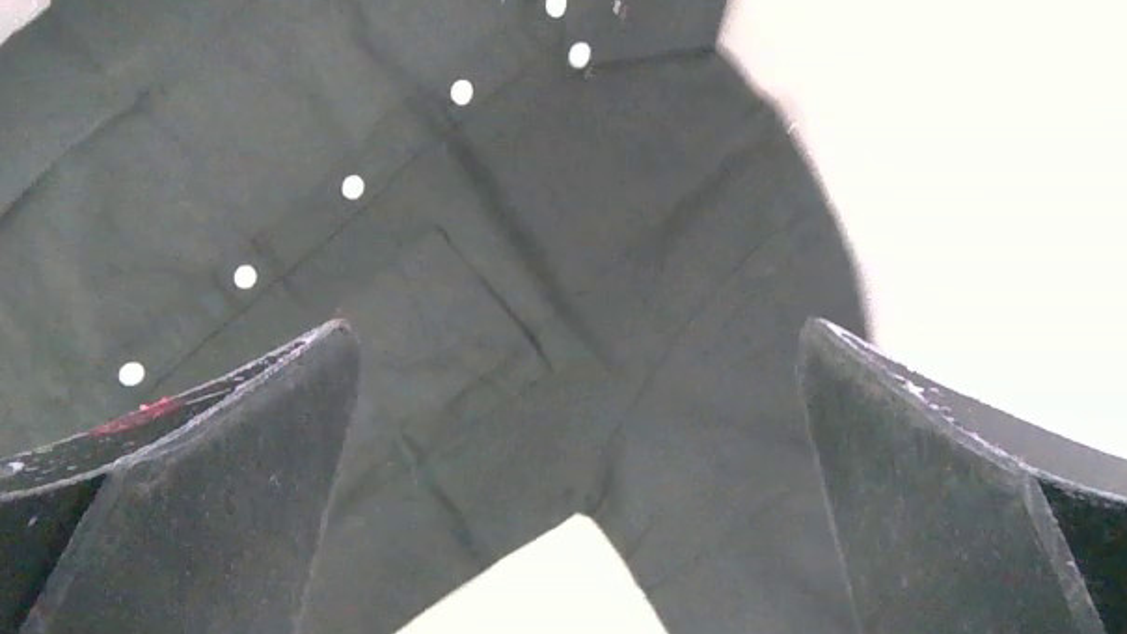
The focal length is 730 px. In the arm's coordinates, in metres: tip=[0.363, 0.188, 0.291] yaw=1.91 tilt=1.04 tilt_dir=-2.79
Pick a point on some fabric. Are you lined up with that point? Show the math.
Fabric: at (578, 263)
Going straight down, the gripper lands at: (595, 351)
Error right in the picture ≈ -0.010 m
Error up in the picture ≈ 0.050 m
Picture right, in the arm's axes = (cos(yaw), sin(yaw)) = (cos(1.91), sin(1.91)) = (-0.333, 0.943)
Picture up, in the arm's axes = (-sin(yaw), cos(yaw)) = (-0.943, -0.333)
Move = error right × picture right + error up × picture up = -0.010 × (-0.333, 0.943) + 0.050 × (-0.943, -0.333) = (-0.044, -0.026) m
Target = tip + move = (0.363, 0.188) + (-0.044, -0.026) = (0.319, 0.162) m
Length of the move = √((-0.044)² + (-0.026)²) = 0.051 m
Lined up (within 0.02 m)? 0.051 ≥ 0.02, so no
